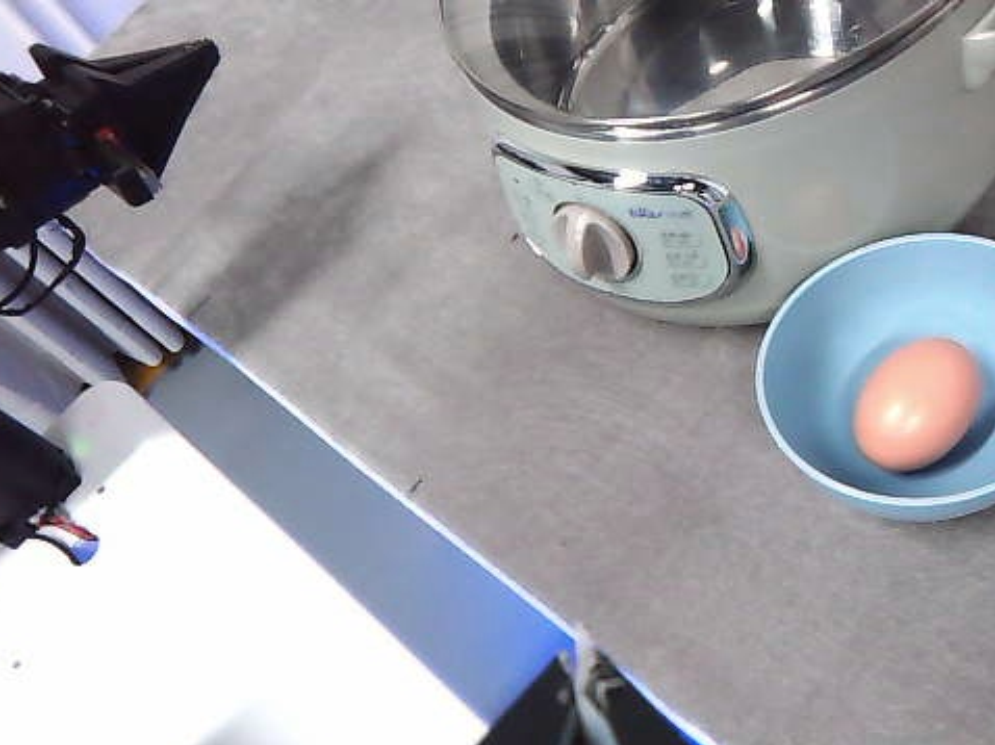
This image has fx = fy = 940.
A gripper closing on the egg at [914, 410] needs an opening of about 5.5 centimeters.
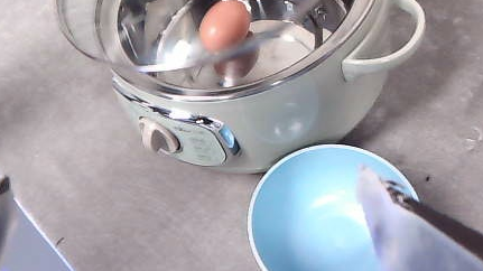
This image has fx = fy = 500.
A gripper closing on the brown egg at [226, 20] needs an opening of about 5.0 centimeters.
